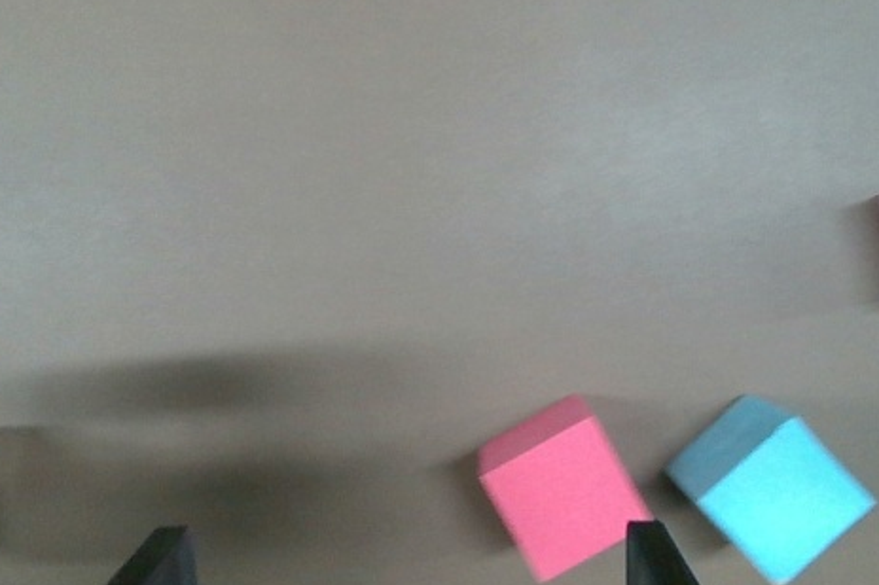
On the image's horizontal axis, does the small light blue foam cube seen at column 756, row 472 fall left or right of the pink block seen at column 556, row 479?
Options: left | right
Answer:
right
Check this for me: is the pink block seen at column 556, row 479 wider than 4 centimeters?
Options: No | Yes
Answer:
Yes
